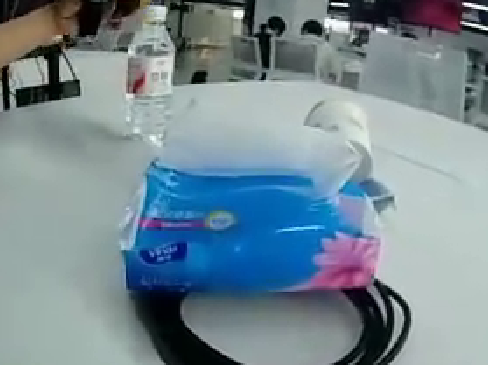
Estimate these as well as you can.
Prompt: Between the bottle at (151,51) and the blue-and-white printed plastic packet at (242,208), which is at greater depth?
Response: The bottle.

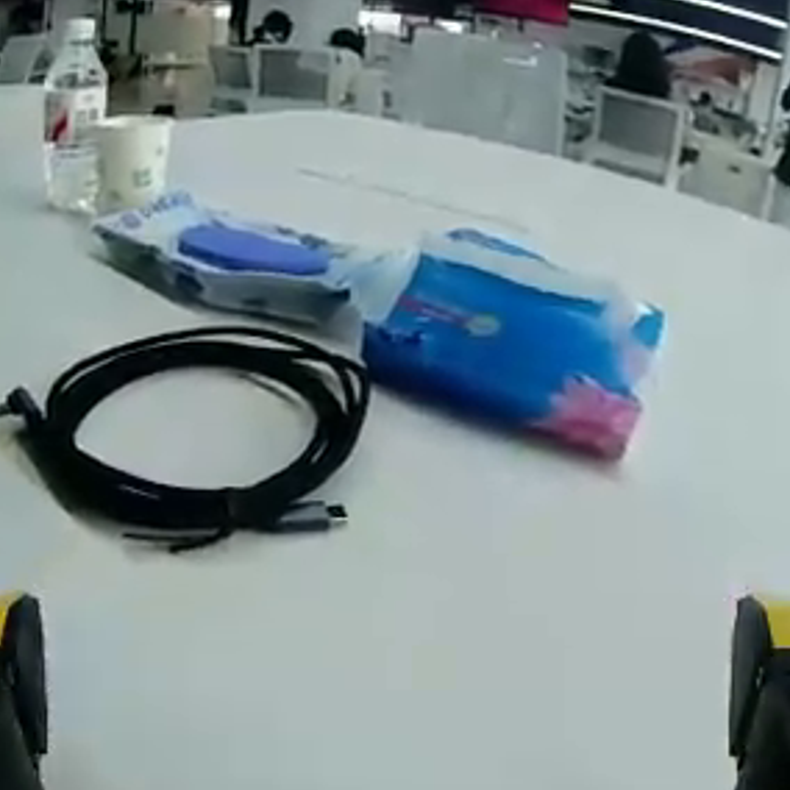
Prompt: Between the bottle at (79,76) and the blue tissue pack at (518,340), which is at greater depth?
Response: The bottle.

